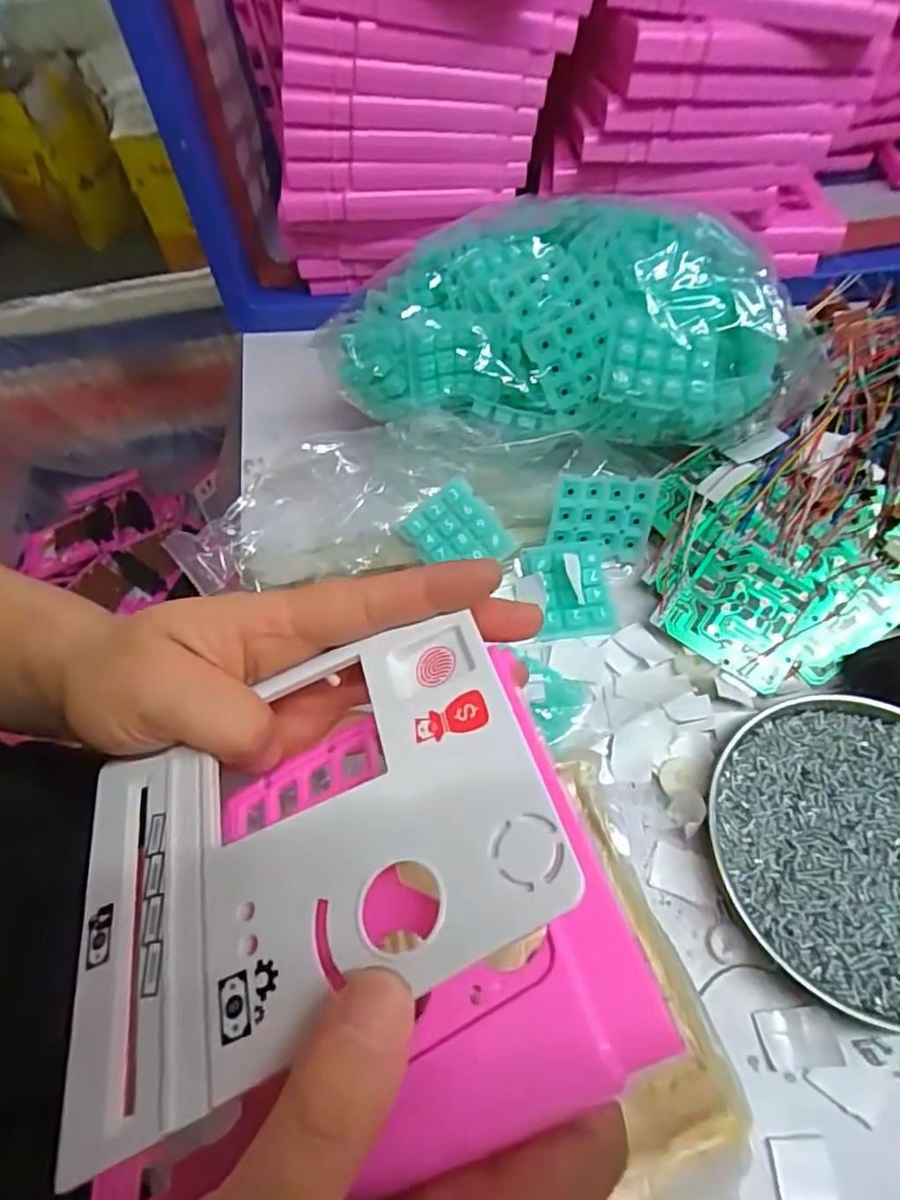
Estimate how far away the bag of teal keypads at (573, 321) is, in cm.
37.5
